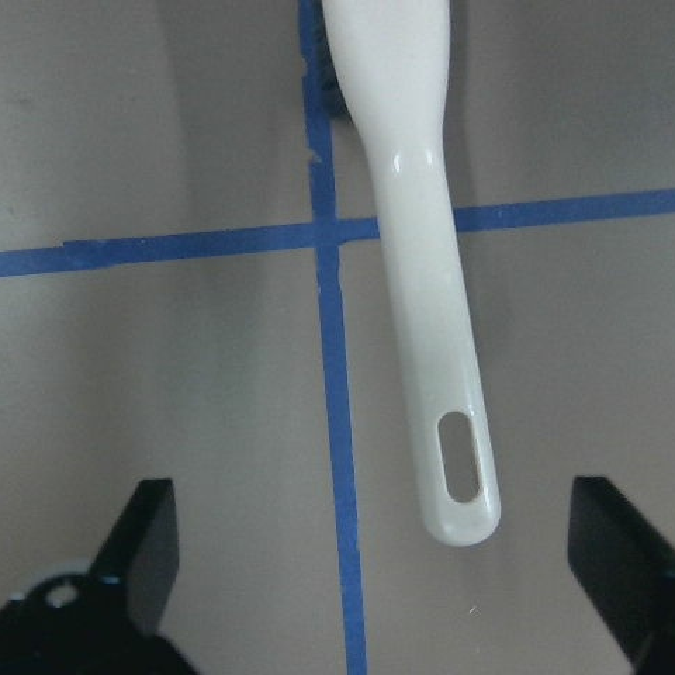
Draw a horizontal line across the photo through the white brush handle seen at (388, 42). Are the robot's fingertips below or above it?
below
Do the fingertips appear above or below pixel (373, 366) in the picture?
below
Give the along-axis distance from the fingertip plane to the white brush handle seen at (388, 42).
57 mm
